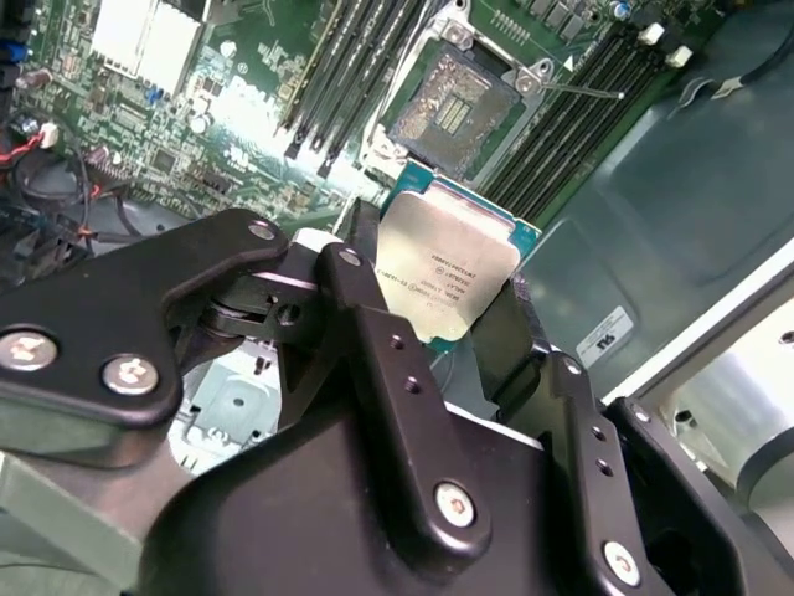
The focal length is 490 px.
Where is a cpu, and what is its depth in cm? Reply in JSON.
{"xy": [449, 266], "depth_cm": 14.5}
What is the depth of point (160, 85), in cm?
26.4
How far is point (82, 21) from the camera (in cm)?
25.2
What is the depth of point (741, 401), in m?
0.336
